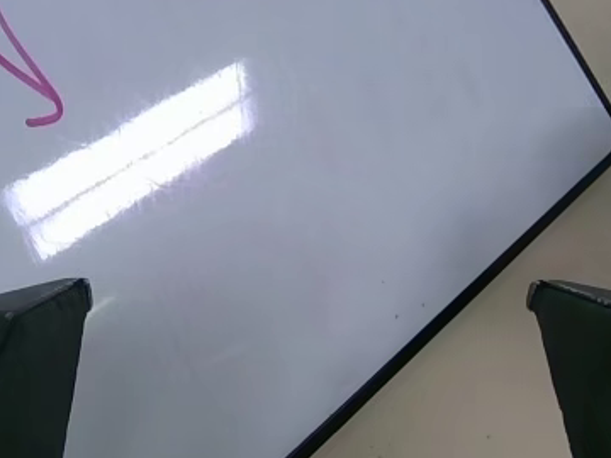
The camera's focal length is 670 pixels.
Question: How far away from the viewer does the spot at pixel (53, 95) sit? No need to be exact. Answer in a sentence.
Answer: It's about 7 inches away.

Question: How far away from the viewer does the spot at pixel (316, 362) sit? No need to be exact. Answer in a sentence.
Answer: It's about 8 inches away.

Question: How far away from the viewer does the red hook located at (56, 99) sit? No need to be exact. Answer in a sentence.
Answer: It's about 7 inches away.

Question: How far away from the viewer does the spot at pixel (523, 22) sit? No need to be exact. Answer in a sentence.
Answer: It's about 11 inches away.

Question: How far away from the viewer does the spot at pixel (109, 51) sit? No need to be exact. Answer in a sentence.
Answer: It's about 7 inches away.

